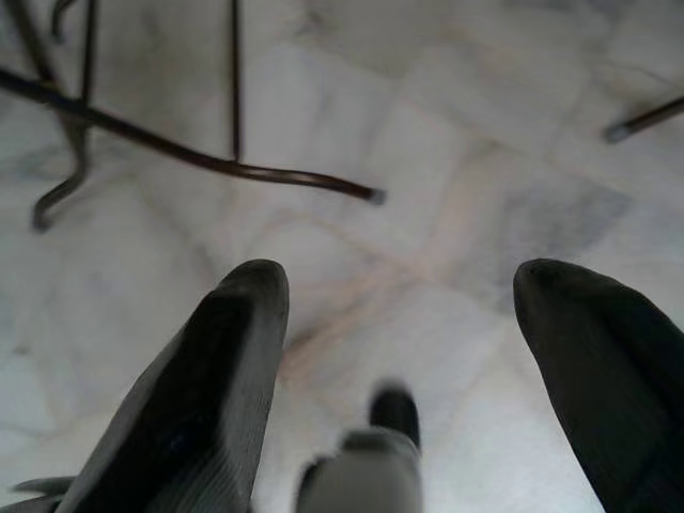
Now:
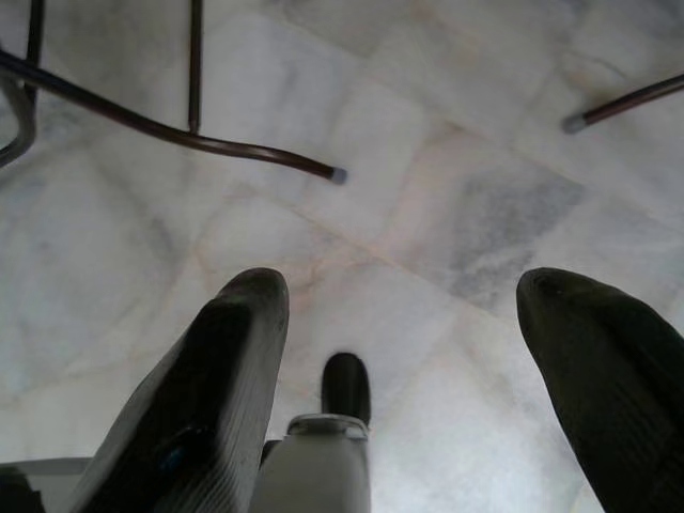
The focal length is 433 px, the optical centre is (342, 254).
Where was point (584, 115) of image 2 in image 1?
[626, 125]
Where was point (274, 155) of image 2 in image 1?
[311, 179]
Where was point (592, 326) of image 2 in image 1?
on the gripper
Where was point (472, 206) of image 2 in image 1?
[515, 222]
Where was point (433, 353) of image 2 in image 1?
[482, 372]
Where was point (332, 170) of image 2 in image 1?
[371, 191]
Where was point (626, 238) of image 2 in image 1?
[680, 248]
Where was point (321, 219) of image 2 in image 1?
[361, 240]
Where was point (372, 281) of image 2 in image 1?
[416, 301]
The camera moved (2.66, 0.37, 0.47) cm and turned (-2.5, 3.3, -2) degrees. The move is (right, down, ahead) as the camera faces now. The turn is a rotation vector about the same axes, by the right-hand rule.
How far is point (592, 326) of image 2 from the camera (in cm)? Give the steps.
In image 1: it moves with the camera, so can't triangulate
Depth by eye ≈ 7.1 cm
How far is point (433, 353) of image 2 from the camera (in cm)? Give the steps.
In image 1: (482, 372)
Lens distortion: small
Corrected for the turn = (482, 372) rotated by (2.5, -3.3, 2) degrees = (450, 354)
Shift in x = 450 - 433 = 17 px
Pixels from centre = 450 - 342 = 108 px
Depth = (focal length * move right - pixels from centre * move ahead) / shift = (433 * 2.66 - 108 * 0.47) / 17 = (1151.78 - 50.76) / 17 = 1101.02 / 17 = 64.8 cm
